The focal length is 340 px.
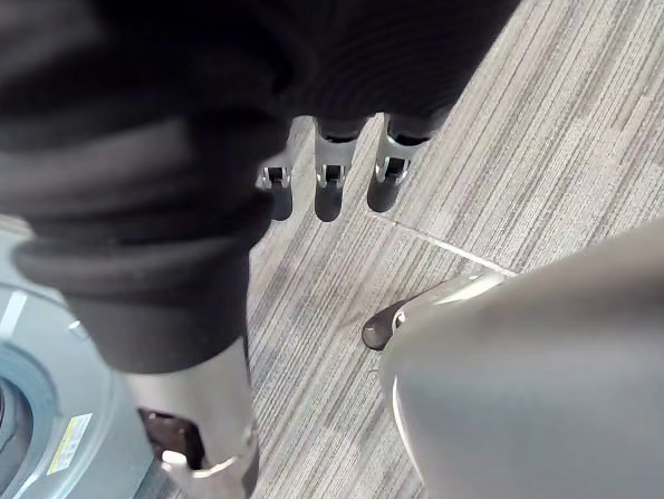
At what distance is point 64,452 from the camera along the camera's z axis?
431 mm

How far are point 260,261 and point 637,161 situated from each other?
2.262 ft

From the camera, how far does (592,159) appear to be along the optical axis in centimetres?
59.6

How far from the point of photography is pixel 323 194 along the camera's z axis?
0.636 ft

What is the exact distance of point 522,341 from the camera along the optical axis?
102 mm

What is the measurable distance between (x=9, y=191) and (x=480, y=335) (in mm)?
172

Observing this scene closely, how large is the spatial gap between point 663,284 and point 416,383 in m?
0.126

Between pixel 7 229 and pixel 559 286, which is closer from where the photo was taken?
pixel 559 286

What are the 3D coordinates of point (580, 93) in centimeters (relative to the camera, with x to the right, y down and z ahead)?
(44.0, -27.6, 62.2)

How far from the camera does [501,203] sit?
0.612m

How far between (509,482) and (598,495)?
2.4 centimetres

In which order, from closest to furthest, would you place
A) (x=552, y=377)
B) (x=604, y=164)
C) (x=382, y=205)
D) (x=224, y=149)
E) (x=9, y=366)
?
(x=224, y=149), (x=552, y=377), (x=382, y=205), (x=9, y=366), (x=604, y=164)

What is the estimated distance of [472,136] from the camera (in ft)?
2.127

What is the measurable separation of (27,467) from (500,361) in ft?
1.909

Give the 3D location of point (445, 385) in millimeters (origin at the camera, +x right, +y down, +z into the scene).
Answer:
(57, 69, 168)

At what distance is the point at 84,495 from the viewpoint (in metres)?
0.484

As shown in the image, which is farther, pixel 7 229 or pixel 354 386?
pixel 354 386

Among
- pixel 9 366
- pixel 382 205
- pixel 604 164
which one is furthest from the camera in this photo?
pixel 604 164

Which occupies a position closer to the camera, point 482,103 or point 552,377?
point 552,377

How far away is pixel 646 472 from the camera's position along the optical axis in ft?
0.241

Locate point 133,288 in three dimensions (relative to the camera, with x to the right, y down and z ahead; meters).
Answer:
(-0.028, 0.006, 0.047)

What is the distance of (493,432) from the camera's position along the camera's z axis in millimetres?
103

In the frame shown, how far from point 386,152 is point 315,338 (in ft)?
1.747
